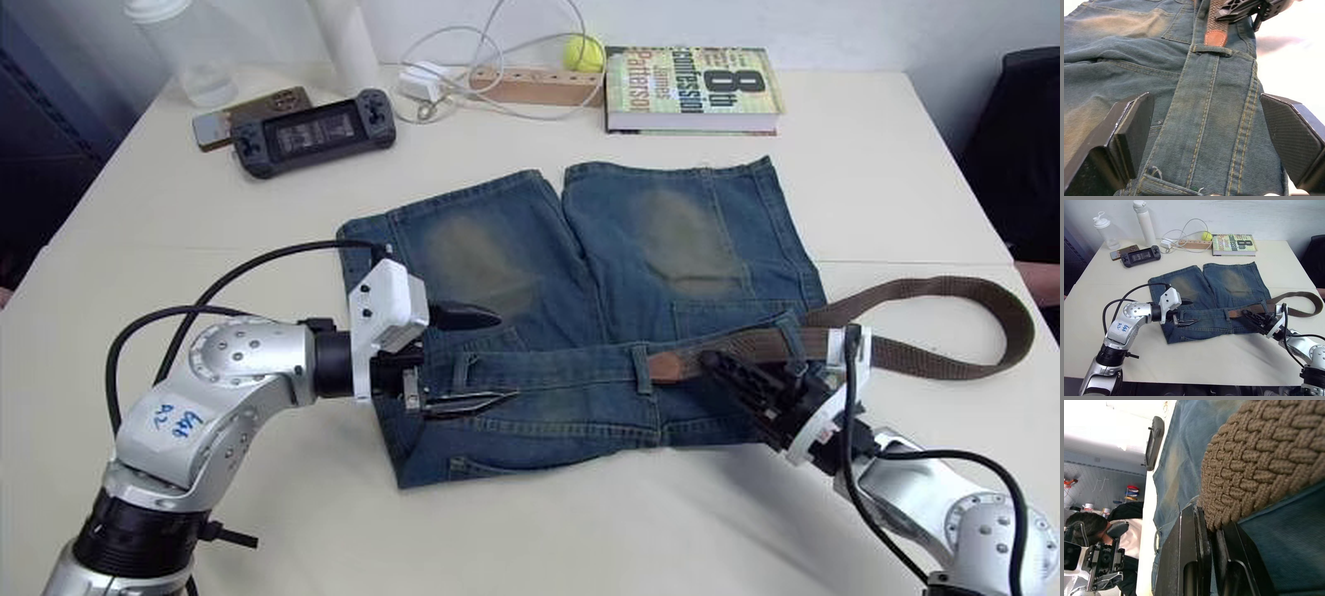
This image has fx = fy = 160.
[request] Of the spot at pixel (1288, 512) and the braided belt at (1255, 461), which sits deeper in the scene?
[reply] the spot at pixel (1288, 512)
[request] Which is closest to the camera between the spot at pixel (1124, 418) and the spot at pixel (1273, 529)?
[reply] the spot at pixel (1273, 529)
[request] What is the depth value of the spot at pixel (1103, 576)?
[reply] 11.3 in
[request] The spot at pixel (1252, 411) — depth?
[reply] 2.4 in
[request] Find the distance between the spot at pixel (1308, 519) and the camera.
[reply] 3.6 in
